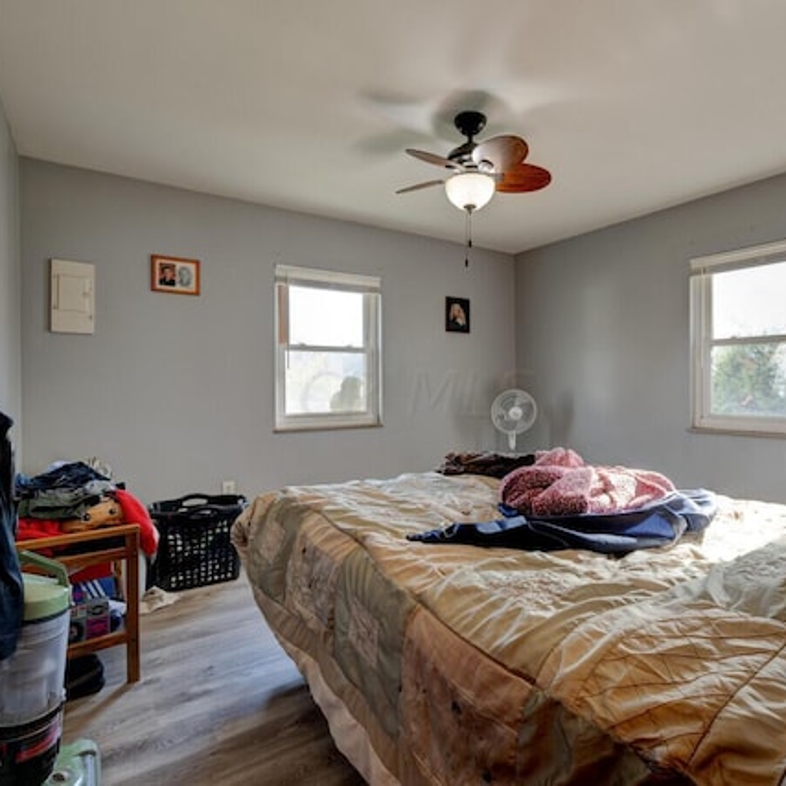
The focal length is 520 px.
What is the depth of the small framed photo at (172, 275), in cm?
324.4
